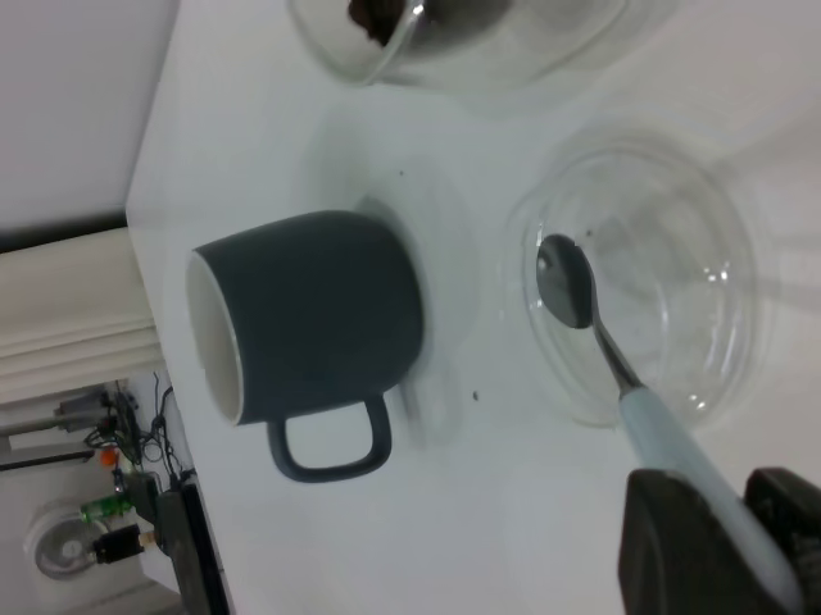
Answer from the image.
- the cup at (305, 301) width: 10.6 centimeters
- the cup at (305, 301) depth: 31.8 centimeters
